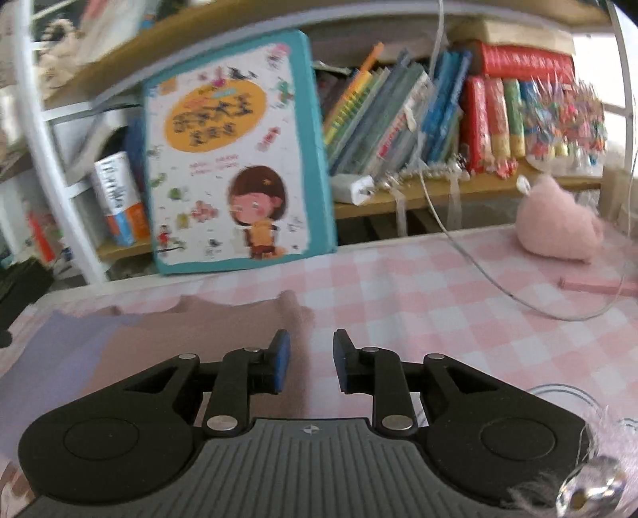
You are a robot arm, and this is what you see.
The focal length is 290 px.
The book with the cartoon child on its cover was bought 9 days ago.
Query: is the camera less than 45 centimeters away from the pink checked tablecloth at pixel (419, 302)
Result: Yes.
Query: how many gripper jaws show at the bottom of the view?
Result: There are two gripper jaws.
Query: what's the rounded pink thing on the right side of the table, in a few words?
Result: a pink plush toy
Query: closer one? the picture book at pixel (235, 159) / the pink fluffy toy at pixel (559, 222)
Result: The pink fluffy toy.
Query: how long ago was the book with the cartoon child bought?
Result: It was bought 9 days ago.
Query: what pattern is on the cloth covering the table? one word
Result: Checked
